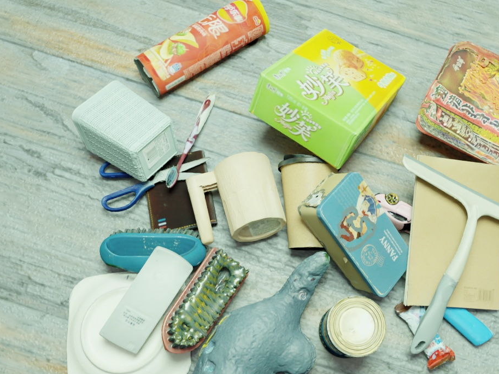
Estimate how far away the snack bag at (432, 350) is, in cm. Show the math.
Opposite edges: (400, 302), (437, 367)
Real size parallel to the image plane ≈ 10.5 cm
Apparent size = √((437 − 400)² + (367 − 302)²) = 75 px
Focal length ≈ 500 px
Depth = focal length × real size / apparent size = 500 × 10.5 / 75 = 70.0 cm
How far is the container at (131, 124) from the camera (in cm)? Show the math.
Opposite edges: (84, 101), (167, 161)
Real size parallel to the image plane ≈ 14.7 cm
Apparent size = √((167 − 84)² + (161 − 101)²) = 102 px
Depth = focal length × real size / apparent size = 500 × 14.7 / 102 = 72.1 cm
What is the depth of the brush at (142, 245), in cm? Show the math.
Opposite edges: (100, 255), (203, 245)
Real size parallel to the image plane ≈ 14.3 cm
Apparent size = √((203 − 100)² + (255 − 245)²) = 103 px
Depth = focal length × real size / apparent size = 500 × 14.3 / 103 = 69.4 cm
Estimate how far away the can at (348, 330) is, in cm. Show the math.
Opposite edges: (318, 328), (385, 328)
Real size parallel to the image plane ≈ 8.8 cm
Apparent size = 385 − 318 = 67 px
Depth = focal length × real size / apparent size = 500 × 8.8 / 67 = 65.7 cm
